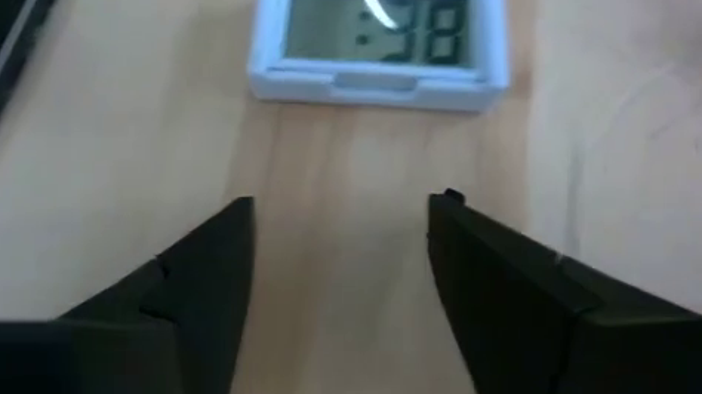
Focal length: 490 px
Camera frame question: should the TCP go up or down to point at the white digital clock at (379,33)? Tell me briefly.
In the picture, up.
How much reach is still needed along the approach axis to get level with the white digital clock at (379,33)? Tell me briefly.
0.032m ahead.
For alignment with the white digital clock at (379,33), what lateral step should the arm take? Answer in a sentence.
I'd say 0.009m to the right.
